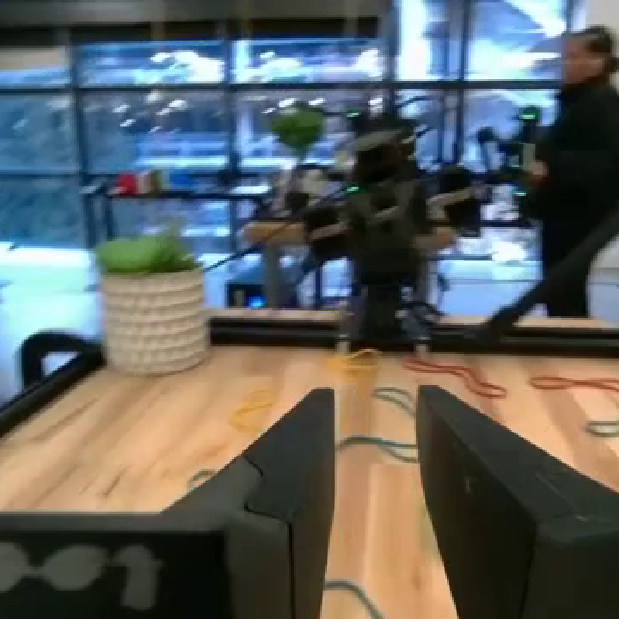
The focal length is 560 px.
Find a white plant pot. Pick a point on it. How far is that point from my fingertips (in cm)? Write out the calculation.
Where the fingertips would meet: at (381, 412), depth ~ 11.0 cm
White plant pot: at (152, 303), depth ~ 67.0 cm
Ahead = object depth - fingertip depth = 67.0 - 11.0 = 56.0 cm
Right of the fingertips ~ -22.4 cm
Down from the fingertips ~ -3.3 cm
Straight-line distance = sqrt(ahead**2 + right**2 + down**2) = sqrt(56.0**2 + (-22.4)**2 + (-3.3)**2) = 60.4 cm
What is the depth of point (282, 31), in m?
3.846
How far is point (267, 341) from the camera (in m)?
0.804
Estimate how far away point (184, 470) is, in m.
0.485
